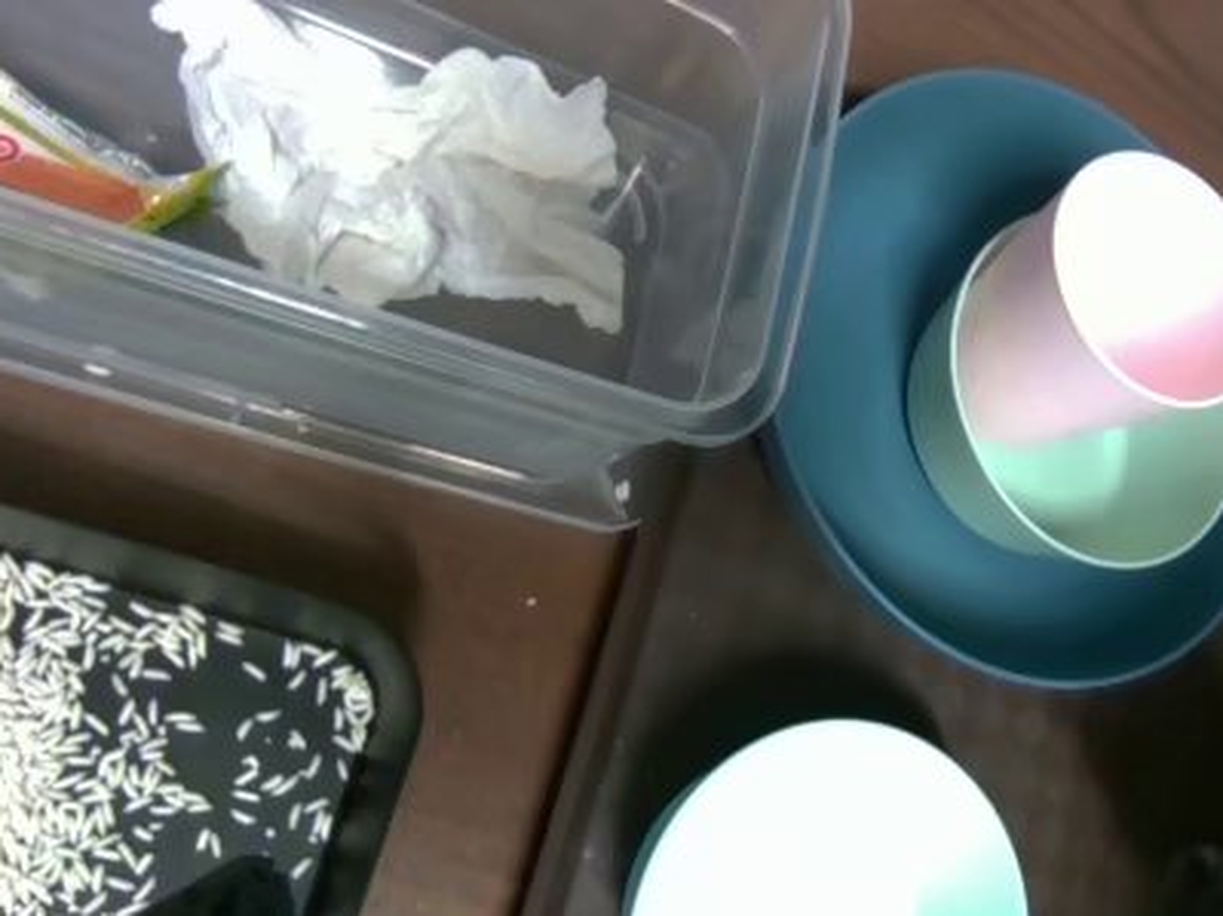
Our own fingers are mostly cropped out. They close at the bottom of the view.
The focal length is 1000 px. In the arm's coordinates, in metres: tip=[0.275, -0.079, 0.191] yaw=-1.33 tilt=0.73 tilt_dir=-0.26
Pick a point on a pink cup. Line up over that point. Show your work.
Pink cup: pixel (1117, 320)
Spot straight below the gripper: (432, 781)
Error right in the image ≈ 0.189 m
Error up in the image ≈ 0.142 m
Image right, in the arm's axes = (cos(yaw), sin(yaw)) = (cos(-1.33), sin(-1.33)) = (0.238, -0.971)
Image up, in the arm's axes = (-sin(yaw), cos(yaw)) = (0.971, 0.238)
Move = error right × image right + error up × image up = 0.189 × (0.238, -0.971) + 0.142 × (0.971, 0.238) = (0.183, -0.150) m
New position = tip + move = (0.275, -0.079) + (0.183, -0.150) = (0.458, -0.229) m
Length of the move = √(0.183² + (-0.150)²) = 0.237 m
Lined up before the move (within 0.02 m)? 0.237 ≥ 0.02, so no
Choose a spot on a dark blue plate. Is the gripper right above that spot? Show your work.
Dark blue plate: pixel (960, 151)
Spot straight below the gripper: (432, 781)
Error right in the image ≈ 0.160 m
Error up in the image ≈ 0.212 m
Image right, in the arm's axes = (cos(yaw), sin(yaw)) = (cos(-1.33), sin(-1.33)) = (0.238, -0.971)
Image up, in the arm's axes = (-sin(yaw), cos(yaw)) = (0.971, 0.238)
Move = error right × image right + error up × image up = 0.160 × (0.238, -0.971) + 0.212 × (0.971, 0.238) = (0.244, -0.105) m
New position = tip + move = (0.275, -0.079) + (0.244, -0.105) = (0.519, -0.184) m
Length of the move = √(0.244² + (-0.105)²) = 0.266 m
Lined up (within 0.02 m)? 0.266 ≥ 0.02, so no
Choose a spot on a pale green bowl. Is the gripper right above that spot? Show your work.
Pale green bowl: pixel (1111, 500)
Spot straight below the gripper: (432, 781)
Error right in the image ≈ 0.220 m
Error up in the image ≈ 0.094 m
Image right, in the arm's axes = (cos(yaw), sin(yaw)) = (cos(-1.33), sin(-1.33)) = (0.238, -0.971)
Image up, in the arm's axes = (-sin(yaw), cos(yaw)) = (0.971, 0.238)
Move = error right × image right + error up × image up = 0.220 × (0.238, -0.971) + 0.094 × (0.971, 0.238) = (0.144, -0.191) m
New position = tip + move = (0.275, -0.079) + (0.144, -0.191) = (0.419, -0.270) m
Length of the move = √(0.144² + (-0.191)²) = 0.239 m
Lined up (within 0.02 m)? 0.239 ≥ 0.02, so no
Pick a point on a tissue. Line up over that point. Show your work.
Tissue: pixel (409, 188)
Spot straight below the gripper: (432, 781)
Error right in the image ≈ -0.019 m
Error up in the image ≈ 0.158 m
Image right, in the arm's axes = (cos(yaw), sin(yaw)) = (cos(-1.33), sin(-1.33)) = (0.238, -0.971)
Image up, in the arm's axes = (-sin(yaw), cos(yaw)) = (0.971, 0.238)
Move = error right × image right + error up × image up = -0.019 × (0.238, -0.971) + 0.158 × (0.971, 0.238) = (0.149, 0.056) m
New position = tip + move = (0.275, -0.079) + (0.149, 0.056) = (0.424, -0.023) m
Length of the move = √(0.149² + 0.056²) = 0.159 m
Lined up before the move (within 0.02 m)? 0.159 ≥ 0.02, so no
